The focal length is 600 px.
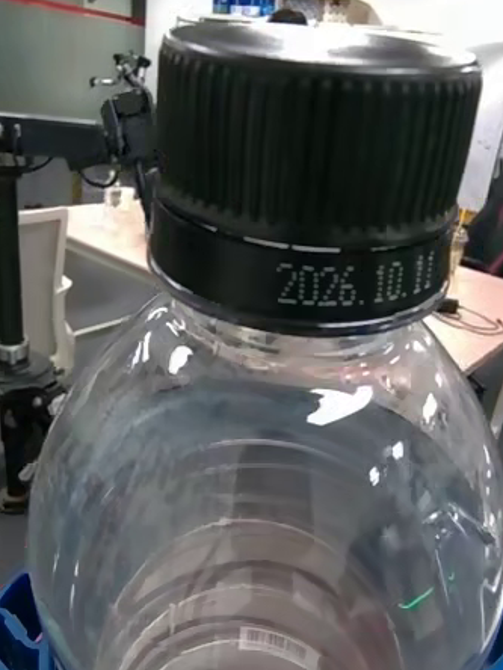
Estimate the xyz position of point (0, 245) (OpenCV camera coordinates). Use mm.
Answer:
(-289, -104, 690)

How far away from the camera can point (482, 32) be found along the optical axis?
564.8 centimetres

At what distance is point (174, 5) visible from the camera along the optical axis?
668.4 cm

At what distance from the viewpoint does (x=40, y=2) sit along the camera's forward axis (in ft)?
19.787

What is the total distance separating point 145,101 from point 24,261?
46.73 inches

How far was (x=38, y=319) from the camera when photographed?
1.895 meters

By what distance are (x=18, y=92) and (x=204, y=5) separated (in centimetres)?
223.6

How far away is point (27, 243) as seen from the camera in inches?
67.80

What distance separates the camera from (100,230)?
2232 mm

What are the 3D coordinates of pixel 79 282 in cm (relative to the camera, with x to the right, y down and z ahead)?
(-108.5, -32.8, 376.9)

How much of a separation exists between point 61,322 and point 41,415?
1276 millimetres

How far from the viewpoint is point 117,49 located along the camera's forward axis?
21.911 feet

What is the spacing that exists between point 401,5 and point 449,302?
5224 millimetres

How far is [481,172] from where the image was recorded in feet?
18.082

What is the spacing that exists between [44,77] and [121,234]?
493.3cm

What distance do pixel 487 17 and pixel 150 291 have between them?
4414 millimetres

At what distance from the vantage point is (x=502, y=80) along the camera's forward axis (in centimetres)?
527.7

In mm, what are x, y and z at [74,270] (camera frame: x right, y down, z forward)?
(-1179, -428, 3992)
